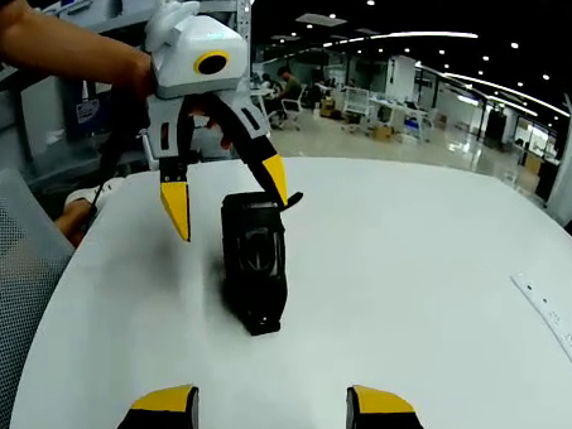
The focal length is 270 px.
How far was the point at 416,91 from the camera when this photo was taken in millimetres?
4943

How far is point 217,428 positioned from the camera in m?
0.12

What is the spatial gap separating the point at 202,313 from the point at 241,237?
0.268 ft

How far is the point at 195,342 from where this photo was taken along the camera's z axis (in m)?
0.18

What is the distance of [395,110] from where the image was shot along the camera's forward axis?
419.4 centimetres

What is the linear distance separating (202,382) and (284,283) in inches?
3.85

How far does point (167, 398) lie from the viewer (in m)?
0.07

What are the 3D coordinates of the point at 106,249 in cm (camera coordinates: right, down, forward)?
(-22.4, 3.5, 27.9)

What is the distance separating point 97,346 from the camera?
0.16 m

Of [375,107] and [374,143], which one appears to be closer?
[374,143]

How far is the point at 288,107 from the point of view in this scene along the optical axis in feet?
14.26

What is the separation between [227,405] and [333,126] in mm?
4787

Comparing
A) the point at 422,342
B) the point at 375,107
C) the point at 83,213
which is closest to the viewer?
the point at 422,342

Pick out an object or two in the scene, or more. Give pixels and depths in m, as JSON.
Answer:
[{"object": "tape measure", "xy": [254, 258], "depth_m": 0.186}]

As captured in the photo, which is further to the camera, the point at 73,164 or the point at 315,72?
the point at 315,72

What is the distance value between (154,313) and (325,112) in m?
5.22

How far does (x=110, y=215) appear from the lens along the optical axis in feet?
1.17

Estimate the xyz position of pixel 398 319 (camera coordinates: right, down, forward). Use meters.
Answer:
(0.102, 0.091, 0.211)
